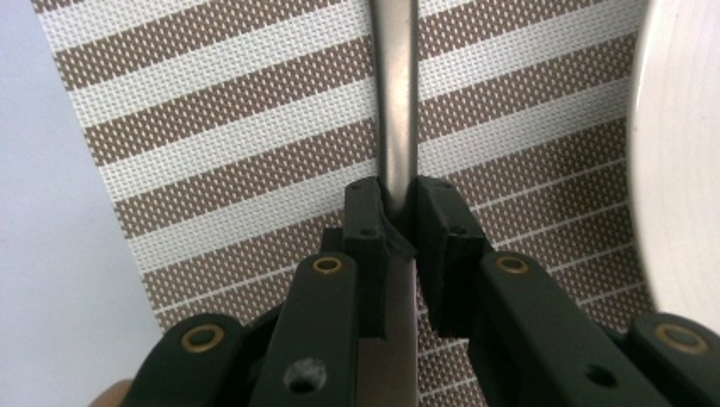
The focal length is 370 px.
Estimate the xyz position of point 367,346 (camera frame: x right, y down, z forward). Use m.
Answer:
(0.002, 0.037, 0.096)

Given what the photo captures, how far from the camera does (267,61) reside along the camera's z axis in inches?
4.21

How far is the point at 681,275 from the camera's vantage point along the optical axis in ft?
0.261

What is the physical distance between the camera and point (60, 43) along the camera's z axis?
0.106m

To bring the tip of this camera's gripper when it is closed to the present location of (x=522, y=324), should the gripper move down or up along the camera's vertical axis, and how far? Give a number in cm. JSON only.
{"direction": "down", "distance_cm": 1.7}

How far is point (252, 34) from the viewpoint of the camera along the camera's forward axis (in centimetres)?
10.6

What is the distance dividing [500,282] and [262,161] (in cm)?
7.4

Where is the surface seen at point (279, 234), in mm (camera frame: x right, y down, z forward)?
(-24, 9, 111)

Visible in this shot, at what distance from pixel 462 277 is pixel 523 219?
0.150 ft

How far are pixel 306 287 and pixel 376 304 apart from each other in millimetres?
19

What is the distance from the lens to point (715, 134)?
8.3cm

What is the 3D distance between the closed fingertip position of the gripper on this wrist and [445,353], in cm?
4.7

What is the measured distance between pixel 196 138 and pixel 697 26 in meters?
0.124

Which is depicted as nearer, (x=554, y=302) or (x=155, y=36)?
(x=554, y=302)

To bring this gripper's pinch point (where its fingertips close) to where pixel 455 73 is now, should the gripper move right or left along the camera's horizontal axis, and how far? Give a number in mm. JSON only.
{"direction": "right", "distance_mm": 18}

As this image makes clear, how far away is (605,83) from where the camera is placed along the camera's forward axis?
4.25 inches

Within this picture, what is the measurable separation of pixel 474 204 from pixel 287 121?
2.39 inches

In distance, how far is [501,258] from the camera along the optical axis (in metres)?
0.074

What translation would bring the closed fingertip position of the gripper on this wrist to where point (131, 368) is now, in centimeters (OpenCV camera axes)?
(-8.1, 5.0, 0.2)

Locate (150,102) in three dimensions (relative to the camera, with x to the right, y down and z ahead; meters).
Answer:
(-0.062, -0.030, 0.108)

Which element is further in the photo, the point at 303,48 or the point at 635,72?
the point at 303,48

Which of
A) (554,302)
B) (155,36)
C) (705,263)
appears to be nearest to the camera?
(554,302)

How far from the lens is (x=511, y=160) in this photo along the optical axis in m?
0.109

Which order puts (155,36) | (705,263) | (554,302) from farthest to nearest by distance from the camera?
(155,36) > (705,263) > (554,302)

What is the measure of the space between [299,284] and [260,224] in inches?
1.93

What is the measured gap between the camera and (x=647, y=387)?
0.045m

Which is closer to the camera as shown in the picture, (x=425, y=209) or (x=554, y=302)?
(x=554, y=302)
